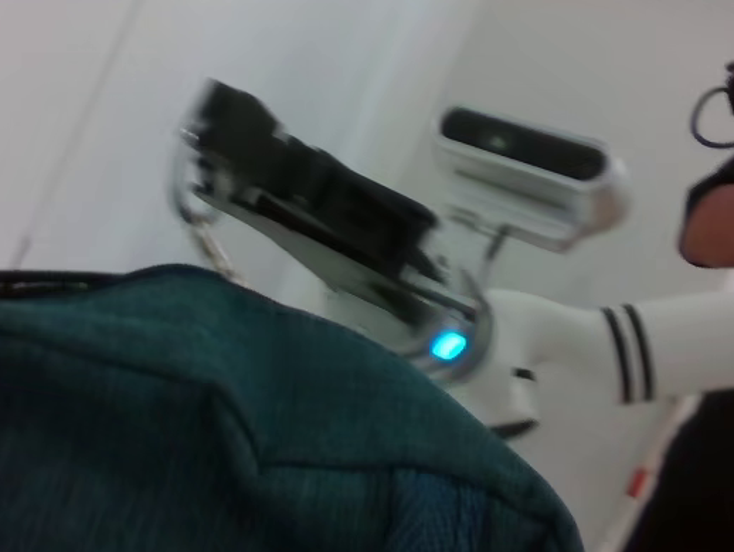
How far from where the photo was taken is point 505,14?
162.1 cm

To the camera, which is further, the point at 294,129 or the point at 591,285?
the point at 591,285

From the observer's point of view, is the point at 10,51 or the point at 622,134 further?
the point at 622,134

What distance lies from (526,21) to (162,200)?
0.983 metres

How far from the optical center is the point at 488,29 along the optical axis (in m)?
1.621

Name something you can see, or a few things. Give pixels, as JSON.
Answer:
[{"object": "bag fabric", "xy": [170, 456]}]

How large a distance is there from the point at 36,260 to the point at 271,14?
0.367 m

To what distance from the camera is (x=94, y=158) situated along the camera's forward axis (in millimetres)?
728

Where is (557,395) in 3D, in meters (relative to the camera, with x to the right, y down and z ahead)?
(0.352, 0.221, 1.621)

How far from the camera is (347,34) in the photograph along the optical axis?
1.119 metres

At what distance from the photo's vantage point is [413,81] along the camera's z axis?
1.463 meters

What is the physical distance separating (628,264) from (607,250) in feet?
0.145

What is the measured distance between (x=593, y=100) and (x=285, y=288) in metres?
0.689

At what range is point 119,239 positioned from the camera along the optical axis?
0.824 m

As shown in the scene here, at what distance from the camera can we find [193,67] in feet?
2.647

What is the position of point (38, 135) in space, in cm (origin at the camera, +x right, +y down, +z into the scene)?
(-24.9, -10.7, 65.0)

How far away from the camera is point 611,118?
1586 mm

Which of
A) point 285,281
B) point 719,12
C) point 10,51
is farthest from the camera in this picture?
point 719,12
